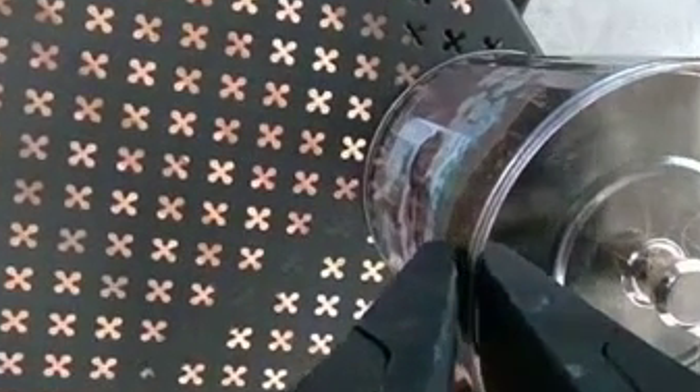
the depth at the spot at [200, 96]?
(a) 24.8 cm
(b) 16.9 cm
(c) 11.5 cm
-> b
Which is nearer to us in this shot, the spot at [214, 287] or the spot at [659, 183]?
(a) the spot at [214, 287]
(b) the spot at [659, 183]
-> b
What's the range from the camera to the spot at [314, 249]?
(a) 18.4 cm
(b) 8.6 cm
(c) 12.6 cm
-> a
Which is the more distant of the spot at [518, 52] and the spot at [424, 293]?
(a) the spot at [518, 52]
(b) the spot at [424, 293]
-> a
